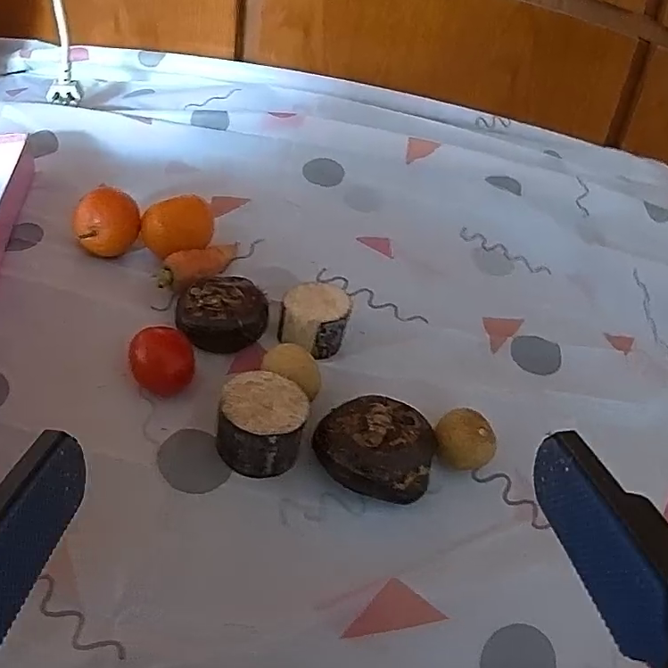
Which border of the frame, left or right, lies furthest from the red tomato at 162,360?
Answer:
right
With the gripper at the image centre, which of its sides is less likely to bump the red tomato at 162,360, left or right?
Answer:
right
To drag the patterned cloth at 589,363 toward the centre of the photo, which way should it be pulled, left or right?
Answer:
left
